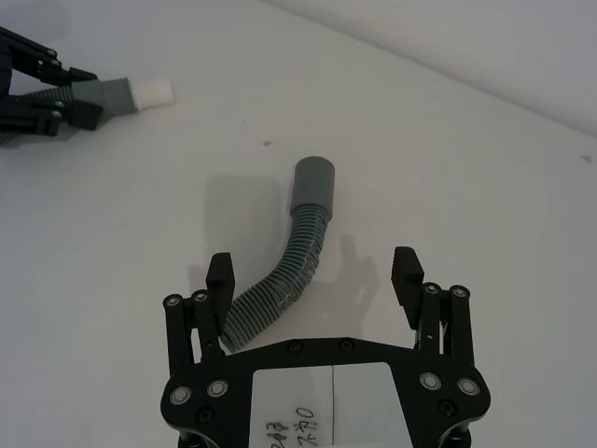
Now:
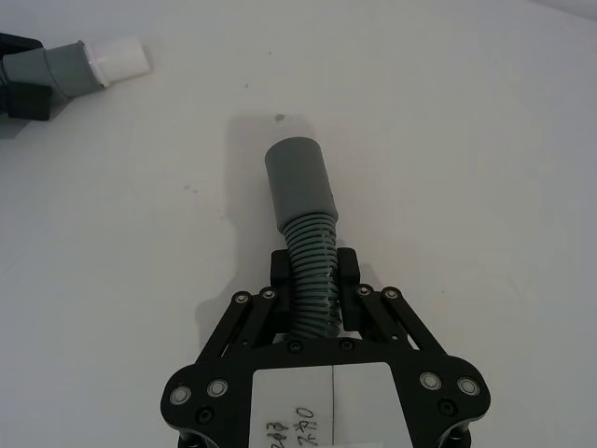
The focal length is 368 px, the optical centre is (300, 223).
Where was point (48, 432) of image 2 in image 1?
[82, 346]
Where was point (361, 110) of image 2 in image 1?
[324, 143]
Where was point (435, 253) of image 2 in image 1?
[369, 243]
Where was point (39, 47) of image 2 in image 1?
[95, 78]
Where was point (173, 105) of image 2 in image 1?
[188, 127]
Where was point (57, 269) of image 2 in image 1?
[94, 234]
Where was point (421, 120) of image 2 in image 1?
[366, 154]
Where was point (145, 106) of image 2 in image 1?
[167, 127]
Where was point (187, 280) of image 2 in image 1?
[191, 248]
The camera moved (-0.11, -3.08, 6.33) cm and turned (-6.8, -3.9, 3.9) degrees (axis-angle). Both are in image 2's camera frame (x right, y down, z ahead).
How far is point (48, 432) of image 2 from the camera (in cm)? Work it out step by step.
Match in image 1: (82, 346)
Lens distortion: small
Corrected for the turn = (82, 346) rotated by (6.8, 3.9, -3.9) degrees = (128, 308)
Disparity in y = 308 - 432 = -124 px
Pixels from centre = 308 - 223 = 85 px
Depth = (focal length × move down - pixels from centre × move ahead) / disparity = (368 × (-3.08) - 85 × 6.33) / (-124) = (-1133.44 - 538.05) / (-124) = -1671.49 / (-124) = 13.5 cm
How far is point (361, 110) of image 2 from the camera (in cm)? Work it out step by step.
Match in image 1: (324, 143)
Lens distortion: small
Corrected for the turn = (324, 143) rotated by (6.8, 3.9, -3.9) degrees = (343, 93)
Disparity in x = 343 - 361 = -18 px
Pixels from centre = 343 - 300 = 43 px
Depth = (focal length × move right - pixels from centre × move ahead) / disparity = (368 × (-0.11) - 43 × 6.33) / (-18) = (-40.48 - 272.19) / (-18) = -312.67 / (-18) = 17.4 cm
